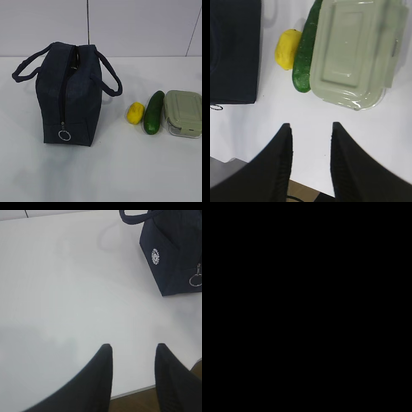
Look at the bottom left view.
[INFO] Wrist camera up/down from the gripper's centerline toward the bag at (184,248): up
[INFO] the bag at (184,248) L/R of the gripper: right
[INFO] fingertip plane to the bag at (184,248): 25.4 cm
